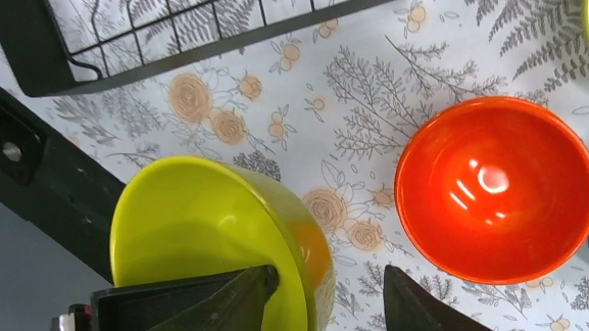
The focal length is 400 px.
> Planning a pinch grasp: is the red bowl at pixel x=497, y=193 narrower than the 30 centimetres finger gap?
Yes.
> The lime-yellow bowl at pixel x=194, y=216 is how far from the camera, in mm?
204 millimetres or so.
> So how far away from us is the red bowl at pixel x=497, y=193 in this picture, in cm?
I'd say 27.3 centimetres.
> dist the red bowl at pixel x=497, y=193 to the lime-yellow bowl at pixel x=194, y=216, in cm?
About 19.8 centimetres.
